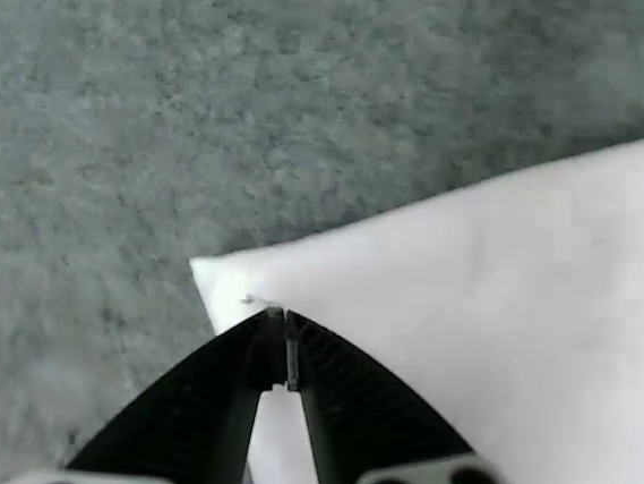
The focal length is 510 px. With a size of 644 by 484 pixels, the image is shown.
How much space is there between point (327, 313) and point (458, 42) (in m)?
0.09

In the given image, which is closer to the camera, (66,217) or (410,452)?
(410,452)

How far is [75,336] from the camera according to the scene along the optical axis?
142 mm

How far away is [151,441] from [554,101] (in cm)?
14.6

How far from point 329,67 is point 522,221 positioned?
74mm

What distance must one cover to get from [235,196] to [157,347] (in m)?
0.05

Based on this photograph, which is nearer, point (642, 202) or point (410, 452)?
point (410, 452)

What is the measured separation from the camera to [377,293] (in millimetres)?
153

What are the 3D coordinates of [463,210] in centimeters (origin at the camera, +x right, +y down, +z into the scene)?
(4.3, -1.0, 15.6)

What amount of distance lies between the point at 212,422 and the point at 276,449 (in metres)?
0.06

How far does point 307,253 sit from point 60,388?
78 mm

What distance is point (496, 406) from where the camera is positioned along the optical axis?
160 mm

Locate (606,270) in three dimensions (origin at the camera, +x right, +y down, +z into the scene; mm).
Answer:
(88, 9, 163)

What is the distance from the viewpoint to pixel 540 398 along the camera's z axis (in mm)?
161

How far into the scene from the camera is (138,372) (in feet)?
0.48

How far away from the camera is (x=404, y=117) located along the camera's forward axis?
153 mm

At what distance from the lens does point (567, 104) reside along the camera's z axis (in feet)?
0.53

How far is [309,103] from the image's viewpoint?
0.15 meters

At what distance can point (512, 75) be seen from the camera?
15.8 cm

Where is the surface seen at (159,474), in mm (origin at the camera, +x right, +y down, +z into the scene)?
(-25, 35, 78)
